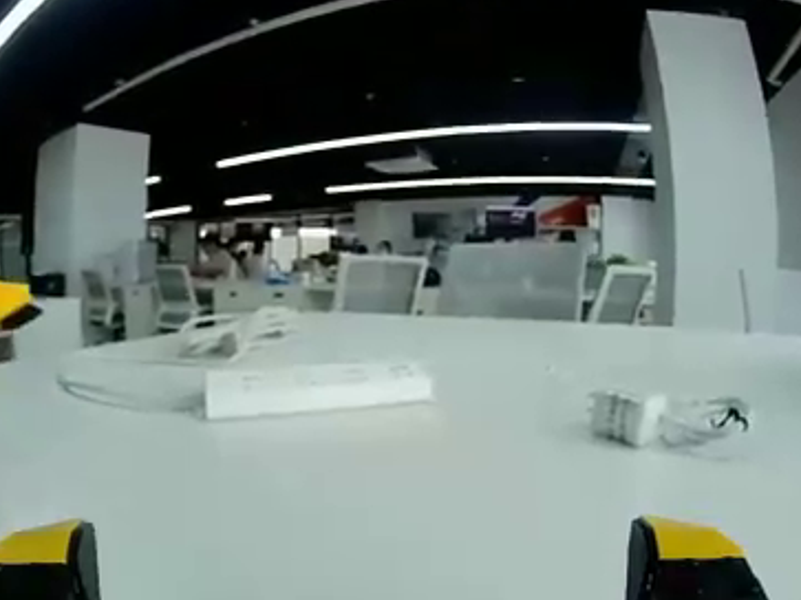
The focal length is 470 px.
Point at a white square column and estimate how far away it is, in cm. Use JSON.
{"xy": [91, 168], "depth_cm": 393.0}
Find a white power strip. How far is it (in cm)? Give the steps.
Position in the image: (298, 389)
Edges: (205, 395), (432, 385)
Span in pixels = sqrt((432 - 205)^2 + (395 - 385)^2) = 227 px
Actual span: about 20.6 cm
Depth = focal length * actual span / span in pixels = 470 * 20.6 / 227 = 42.7 cm
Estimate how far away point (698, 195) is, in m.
2.072
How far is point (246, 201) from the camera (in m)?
4.749
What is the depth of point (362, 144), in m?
4.534
